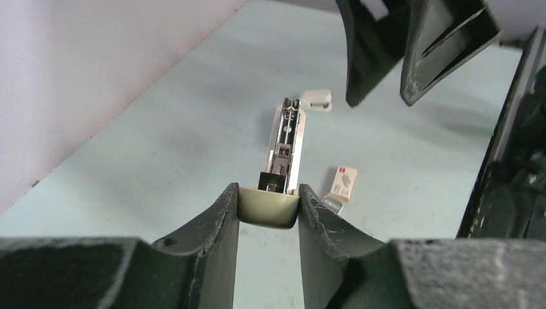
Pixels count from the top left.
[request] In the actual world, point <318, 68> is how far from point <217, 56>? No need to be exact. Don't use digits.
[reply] Two hundred sixty-nine millimetres.
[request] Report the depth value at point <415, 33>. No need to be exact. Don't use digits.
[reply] One hundred ninety-five millimetres.
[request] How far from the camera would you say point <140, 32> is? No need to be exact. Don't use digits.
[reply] Six hundred twenty-four millimetres.
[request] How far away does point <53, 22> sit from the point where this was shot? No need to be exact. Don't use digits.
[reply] Four hundred ninety-three millimetres.
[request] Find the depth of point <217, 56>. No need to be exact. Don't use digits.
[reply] Seven hundred thirteen millimetres.
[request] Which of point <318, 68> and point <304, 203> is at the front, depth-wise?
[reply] Point <304, 203>.
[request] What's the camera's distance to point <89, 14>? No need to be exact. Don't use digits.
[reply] Five hundred thirty-three millimetres.
